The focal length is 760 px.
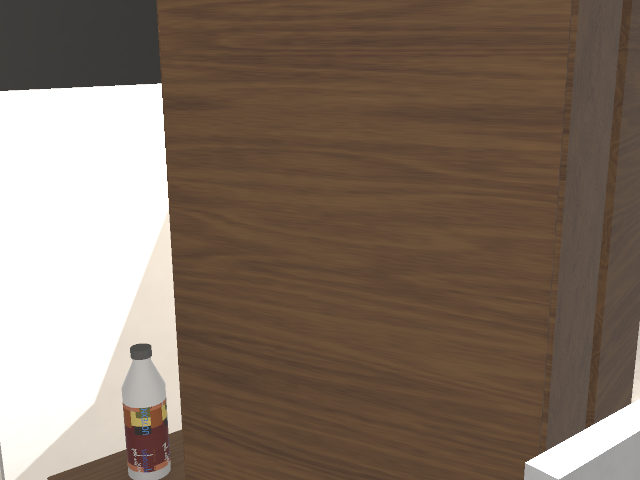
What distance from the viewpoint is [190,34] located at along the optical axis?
77.5cm

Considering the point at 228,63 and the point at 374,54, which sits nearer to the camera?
the point at 374,54

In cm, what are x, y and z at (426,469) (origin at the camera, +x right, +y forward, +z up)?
(10.6, 75.8, -22.7)

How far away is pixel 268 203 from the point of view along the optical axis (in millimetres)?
777

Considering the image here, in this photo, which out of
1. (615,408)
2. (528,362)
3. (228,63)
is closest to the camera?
(528,362)

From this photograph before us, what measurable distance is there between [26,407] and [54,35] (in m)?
2.679

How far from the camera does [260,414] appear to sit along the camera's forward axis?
84.6 centimetres

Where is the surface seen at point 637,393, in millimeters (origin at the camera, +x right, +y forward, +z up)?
(1214, 2925, -587)

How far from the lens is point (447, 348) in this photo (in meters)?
0.716

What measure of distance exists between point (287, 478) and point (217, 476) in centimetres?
10.0

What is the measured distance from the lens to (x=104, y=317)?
4.420ft

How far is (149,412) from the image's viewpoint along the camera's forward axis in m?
1.083

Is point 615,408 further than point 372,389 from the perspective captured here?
Yes

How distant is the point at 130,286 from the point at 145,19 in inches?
121.17

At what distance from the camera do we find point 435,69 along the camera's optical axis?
0.661 m

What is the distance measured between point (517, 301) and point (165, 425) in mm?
629

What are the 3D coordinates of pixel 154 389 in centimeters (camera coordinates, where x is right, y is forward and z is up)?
(-23.4, 108.2, -21.2)

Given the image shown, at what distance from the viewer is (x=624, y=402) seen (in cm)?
104.3

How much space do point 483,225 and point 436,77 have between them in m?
0.135

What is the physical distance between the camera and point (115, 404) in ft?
4.576

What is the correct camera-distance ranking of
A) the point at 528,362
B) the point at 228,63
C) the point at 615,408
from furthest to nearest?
1. the point at 615,408
2. the point at 228,63
3. the point at 528,362

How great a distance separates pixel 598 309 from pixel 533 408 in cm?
23.6
